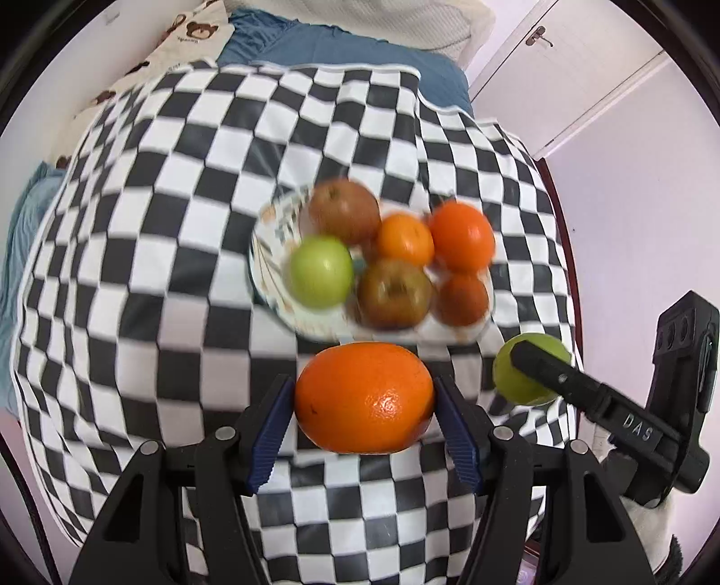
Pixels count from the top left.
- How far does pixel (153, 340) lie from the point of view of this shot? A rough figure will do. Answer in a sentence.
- The depth is 7 inches.
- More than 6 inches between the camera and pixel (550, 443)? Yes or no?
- yes
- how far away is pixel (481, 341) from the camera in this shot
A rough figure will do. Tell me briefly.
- Looks like 12 inches.
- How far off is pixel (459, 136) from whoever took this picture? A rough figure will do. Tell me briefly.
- Around 13 inches.
